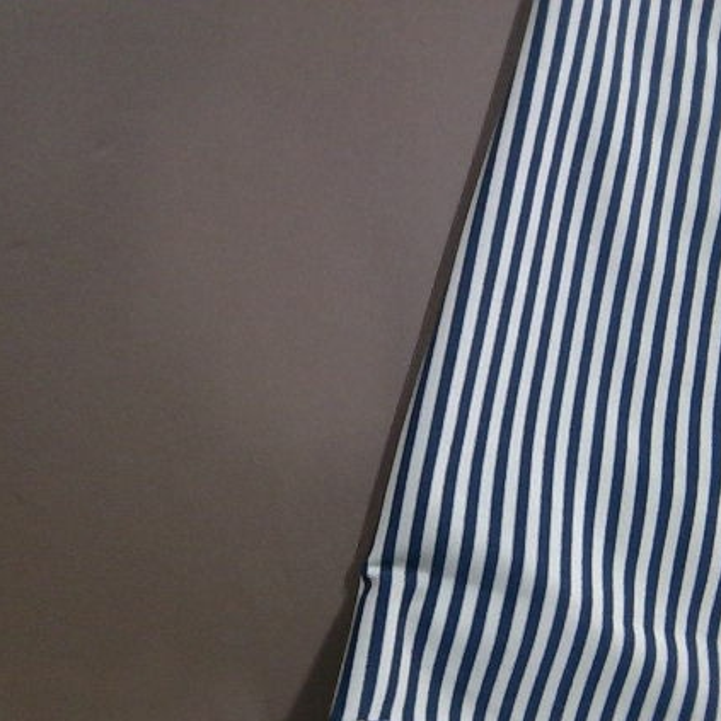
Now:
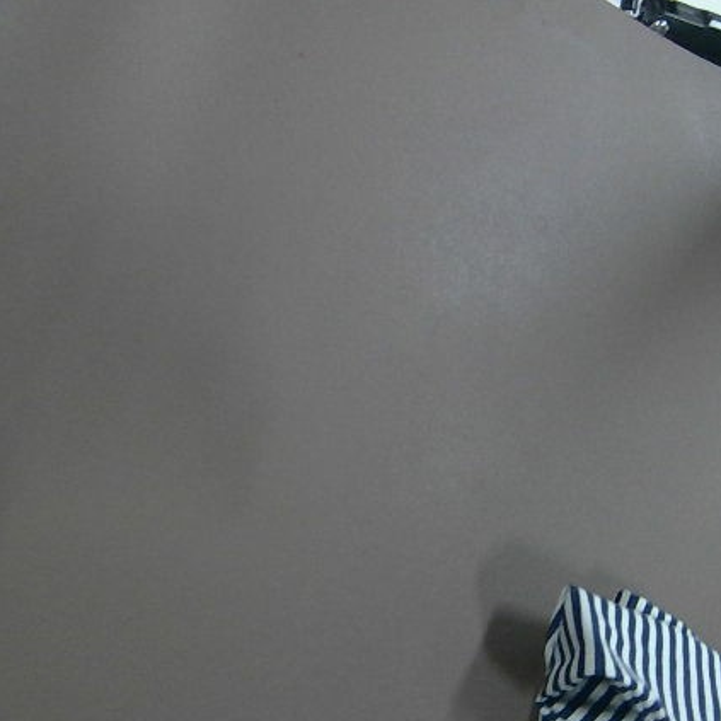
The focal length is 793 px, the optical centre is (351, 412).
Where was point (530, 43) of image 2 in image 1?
out of view
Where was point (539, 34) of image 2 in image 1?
out of view
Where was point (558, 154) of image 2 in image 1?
out of view
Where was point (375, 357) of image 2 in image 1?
out of view
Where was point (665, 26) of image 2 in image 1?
out of view
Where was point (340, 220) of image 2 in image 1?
out of view
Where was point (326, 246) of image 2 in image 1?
out of view
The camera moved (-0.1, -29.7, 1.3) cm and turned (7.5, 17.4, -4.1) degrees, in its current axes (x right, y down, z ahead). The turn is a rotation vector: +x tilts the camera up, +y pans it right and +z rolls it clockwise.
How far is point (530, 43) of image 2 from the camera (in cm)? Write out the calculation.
Match in image 1: out of view, so can't triangulate
Estimated depth ≈ 35.6 cm
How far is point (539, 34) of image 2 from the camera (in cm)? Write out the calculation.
Match in image 1: out of view, so can't triangulate
Estimated depth ≈ 35.9 cm
